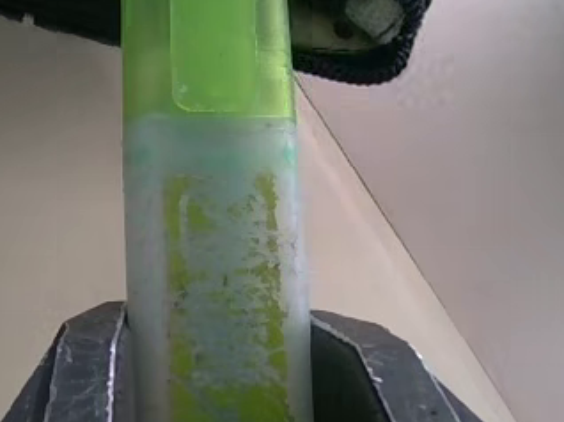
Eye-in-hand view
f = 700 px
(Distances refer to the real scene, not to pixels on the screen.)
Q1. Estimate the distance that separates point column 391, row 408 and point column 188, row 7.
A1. approximately 2.2 in

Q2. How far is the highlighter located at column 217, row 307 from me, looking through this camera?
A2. approximately 3.3 in

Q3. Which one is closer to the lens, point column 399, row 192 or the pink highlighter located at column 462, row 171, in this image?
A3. not in this picture

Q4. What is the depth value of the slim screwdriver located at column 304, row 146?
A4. can't see any slim screwdriver

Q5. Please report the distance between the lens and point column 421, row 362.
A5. approximately 3.1 in

